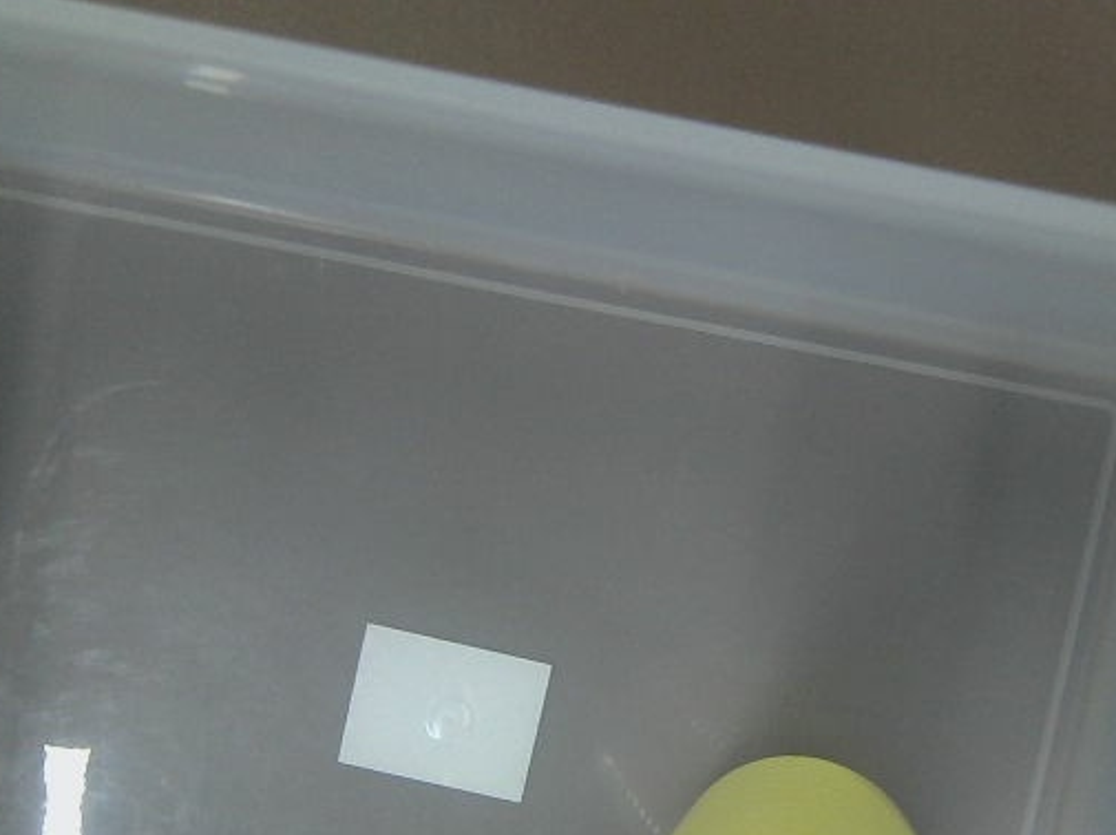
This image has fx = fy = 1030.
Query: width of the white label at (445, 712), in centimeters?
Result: approx. 4.5 cm
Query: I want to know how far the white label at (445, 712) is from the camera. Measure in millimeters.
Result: approx. 248 mm
